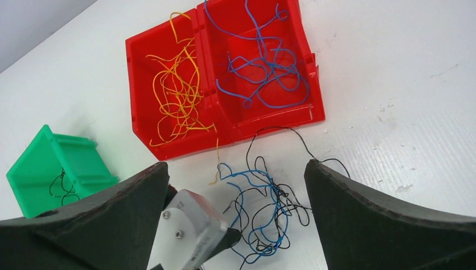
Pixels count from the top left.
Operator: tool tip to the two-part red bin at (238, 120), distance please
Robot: roughly 0.185m
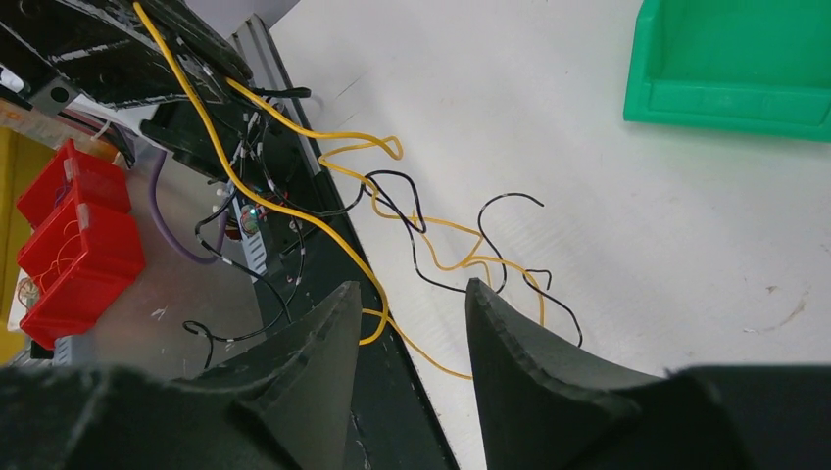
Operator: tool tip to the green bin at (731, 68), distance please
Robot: roughly 0.303m
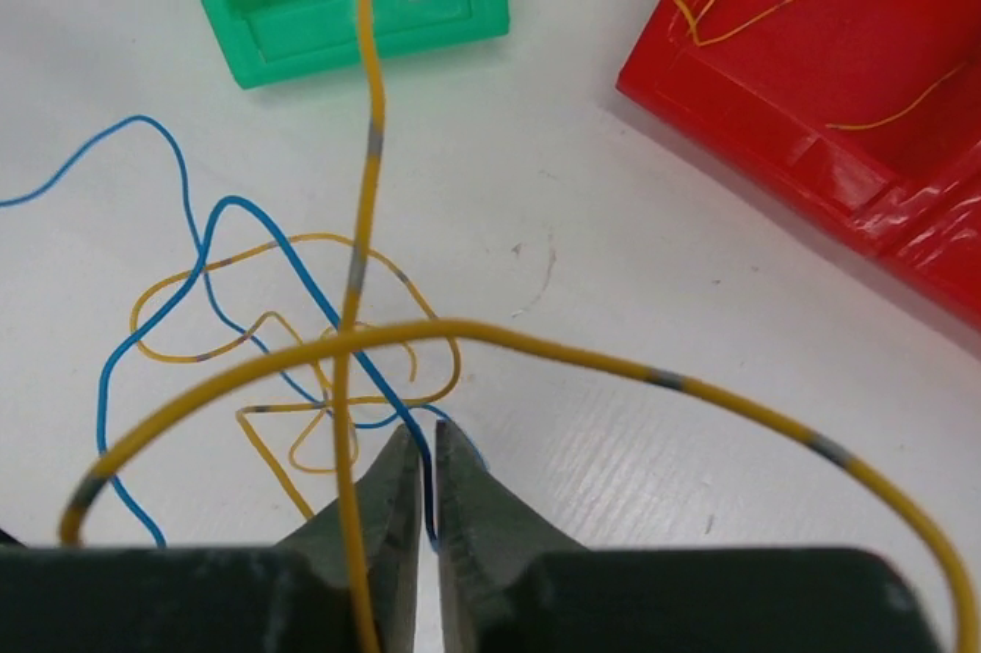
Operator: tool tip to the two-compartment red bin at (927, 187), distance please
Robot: roughly 0.200m
